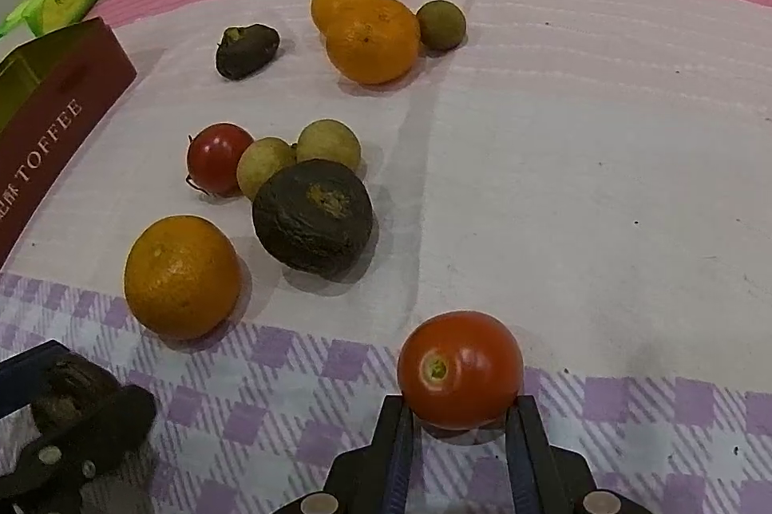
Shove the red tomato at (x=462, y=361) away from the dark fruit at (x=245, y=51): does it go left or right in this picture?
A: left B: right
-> B: right
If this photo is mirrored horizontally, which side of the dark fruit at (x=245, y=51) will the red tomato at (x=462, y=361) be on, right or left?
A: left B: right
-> A: left
